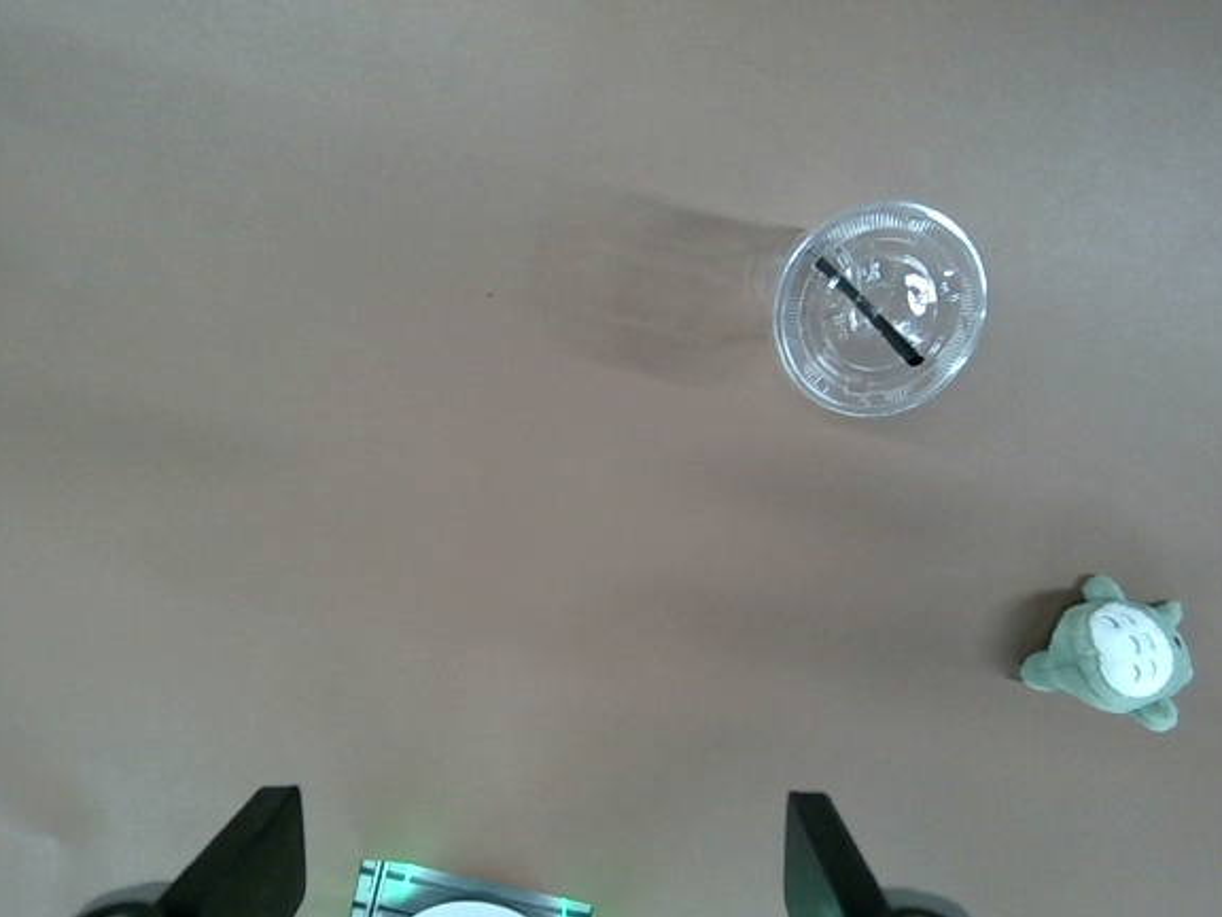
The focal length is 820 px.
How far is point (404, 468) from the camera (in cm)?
54.9
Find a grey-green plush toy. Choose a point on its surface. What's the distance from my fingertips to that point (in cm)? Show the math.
Where the fingertips would meet: at (553, 811), depth ~ 16.4 cm
Grey-green plush toy: at (1119, 652), depth ~ 53.3 cm
Ahead = object depth - fingertip depth = 53.3 - 16.4 = 36.9 cm
Right of the fingertips ~ 34.6 cm
Down from the fingertips ~ 3.2 cm
Distance = sqrt(ahead**2 + right**2 + down**2) = sqrt(36.9**2 + 34.6**2 + 3.2**2) = 50.7 cm
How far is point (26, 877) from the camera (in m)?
0.677
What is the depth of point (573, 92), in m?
0.469
